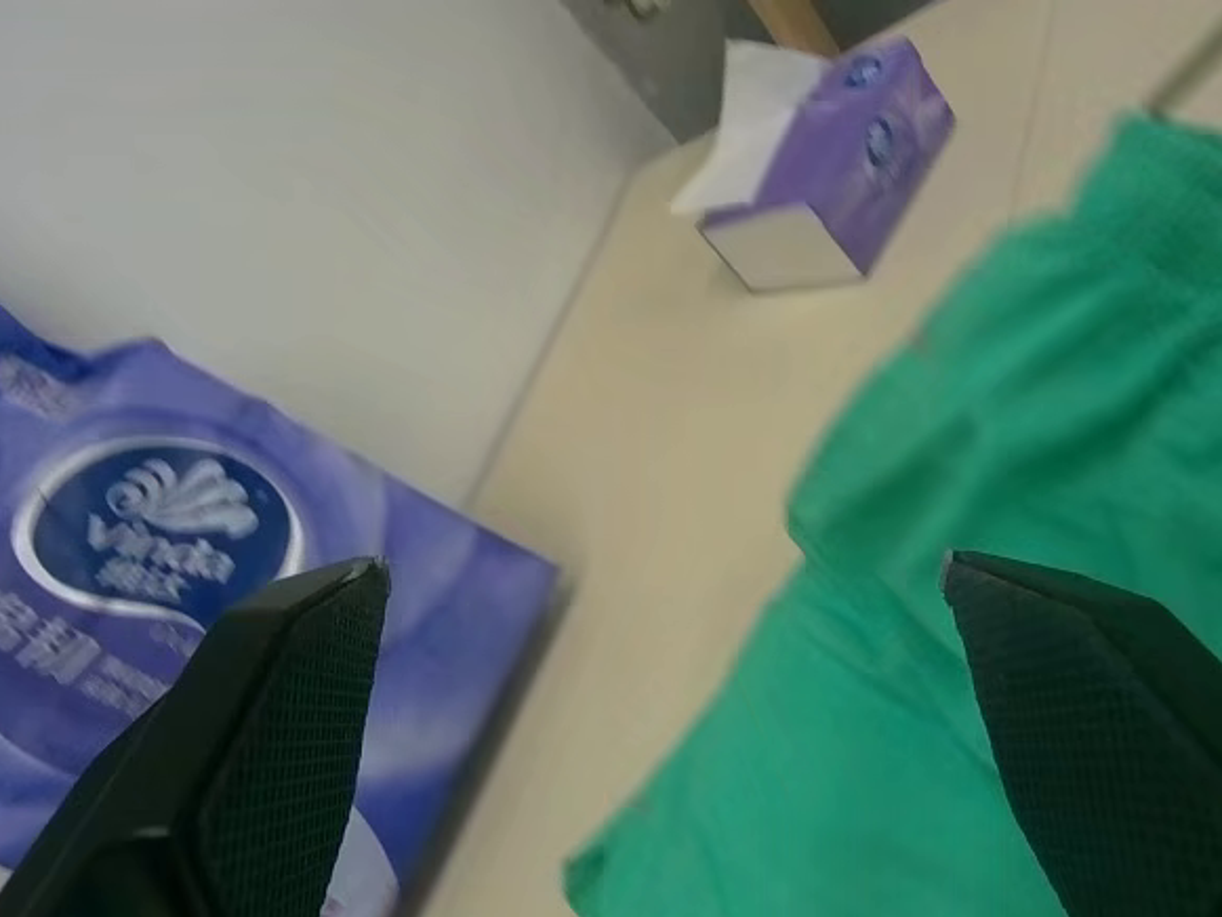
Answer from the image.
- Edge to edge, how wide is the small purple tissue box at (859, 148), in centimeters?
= 8.1
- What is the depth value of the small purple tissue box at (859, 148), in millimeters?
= 448
